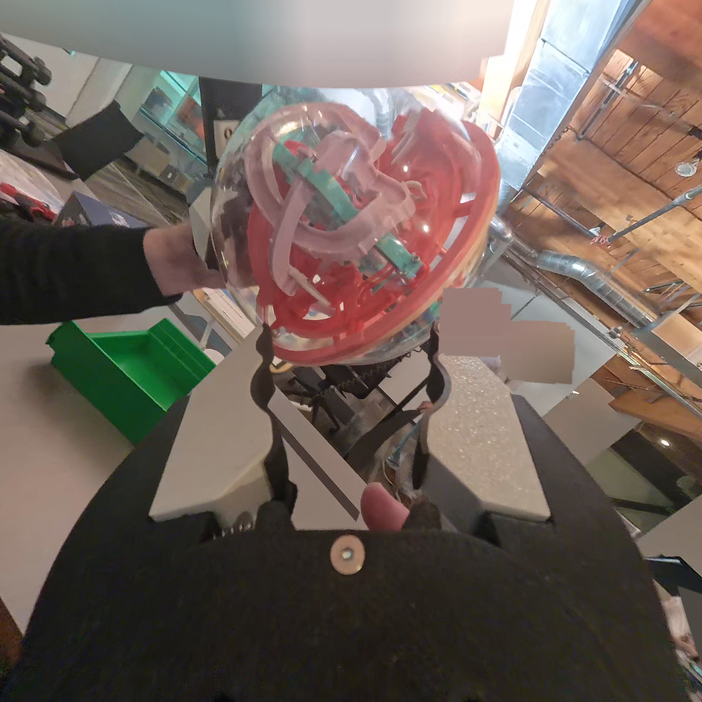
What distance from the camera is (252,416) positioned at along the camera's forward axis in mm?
81

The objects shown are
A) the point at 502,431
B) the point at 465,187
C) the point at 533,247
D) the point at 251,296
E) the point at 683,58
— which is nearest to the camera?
the point at 502,431

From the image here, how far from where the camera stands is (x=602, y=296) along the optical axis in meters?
2.98

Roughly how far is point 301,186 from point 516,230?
456.0cm

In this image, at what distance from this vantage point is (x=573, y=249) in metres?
3.78

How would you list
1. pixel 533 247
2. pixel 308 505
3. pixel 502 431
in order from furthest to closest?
pixel 533 247
pixel 308 505
pixel 502 431

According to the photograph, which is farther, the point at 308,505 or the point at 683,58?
the point at 683,58

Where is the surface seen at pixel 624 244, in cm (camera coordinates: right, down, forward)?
(310.9, -121.6, 335.0)

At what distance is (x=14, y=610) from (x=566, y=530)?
0.50m

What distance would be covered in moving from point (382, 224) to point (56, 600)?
12.3 centimetres

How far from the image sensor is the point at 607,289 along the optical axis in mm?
2907

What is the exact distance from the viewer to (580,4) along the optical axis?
1.24 m

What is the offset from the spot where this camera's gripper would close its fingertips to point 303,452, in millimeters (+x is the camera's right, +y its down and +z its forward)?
(-139, 311, 709)

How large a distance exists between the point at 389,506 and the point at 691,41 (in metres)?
2.74

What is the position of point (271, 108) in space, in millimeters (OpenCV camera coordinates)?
(-34, -104, 126)

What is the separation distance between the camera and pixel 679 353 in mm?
2701

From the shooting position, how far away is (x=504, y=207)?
3022 mm

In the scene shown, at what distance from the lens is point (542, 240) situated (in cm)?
390.0

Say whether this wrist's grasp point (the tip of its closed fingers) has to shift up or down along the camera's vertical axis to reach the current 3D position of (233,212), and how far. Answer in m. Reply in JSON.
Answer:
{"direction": "up", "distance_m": 0.050}

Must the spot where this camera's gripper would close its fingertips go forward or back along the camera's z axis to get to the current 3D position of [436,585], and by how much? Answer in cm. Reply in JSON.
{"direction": "back", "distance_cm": 10.7}

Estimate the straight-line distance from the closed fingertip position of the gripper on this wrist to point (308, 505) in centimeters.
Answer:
68.1

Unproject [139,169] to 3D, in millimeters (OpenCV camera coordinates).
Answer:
(-3321, -2856, 4624)

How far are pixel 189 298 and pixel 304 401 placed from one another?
1.71 m

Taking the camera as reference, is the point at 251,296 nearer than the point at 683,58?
Yes

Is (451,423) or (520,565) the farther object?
(451,423)

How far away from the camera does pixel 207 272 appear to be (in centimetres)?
30.1

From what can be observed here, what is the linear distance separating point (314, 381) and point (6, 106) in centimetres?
264.5
